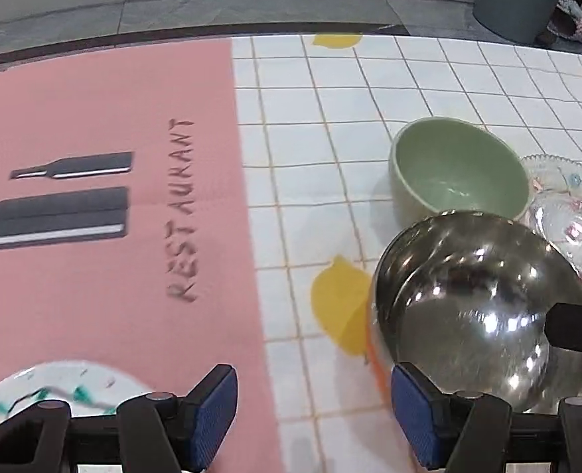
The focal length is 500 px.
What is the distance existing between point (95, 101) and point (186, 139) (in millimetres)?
103

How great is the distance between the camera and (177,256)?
0.314 metres

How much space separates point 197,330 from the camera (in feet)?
0.936

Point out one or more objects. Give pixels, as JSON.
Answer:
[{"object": "white patterned plate", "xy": [44, 391]}]

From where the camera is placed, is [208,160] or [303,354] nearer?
[303,354]

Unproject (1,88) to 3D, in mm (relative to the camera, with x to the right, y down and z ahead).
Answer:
(-285, -147, 412)

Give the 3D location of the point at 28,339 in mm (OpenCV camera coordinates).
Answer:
(-162, 62, 269)

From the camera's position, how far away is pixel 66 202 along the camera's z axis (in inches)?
13.08

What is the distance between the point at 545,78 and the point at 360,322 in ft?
1.286

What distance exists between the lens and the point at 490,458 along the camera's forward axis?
7.1 cm

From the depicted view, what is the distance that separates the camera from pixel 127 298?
293mm

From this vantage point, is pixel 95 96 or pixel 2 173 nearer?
pixel 2 173

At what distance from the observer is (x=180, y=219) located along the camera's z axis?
1.089 feet

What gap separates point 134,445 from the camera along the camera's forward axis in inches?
3.11

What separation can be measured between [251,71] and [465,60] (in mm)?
231

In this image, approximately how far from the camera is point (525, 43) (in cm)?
137.9

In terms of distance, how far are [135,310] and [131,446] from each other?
8.66 inches

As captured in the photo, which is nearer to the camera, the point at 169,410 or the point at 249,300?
the point at 169,410
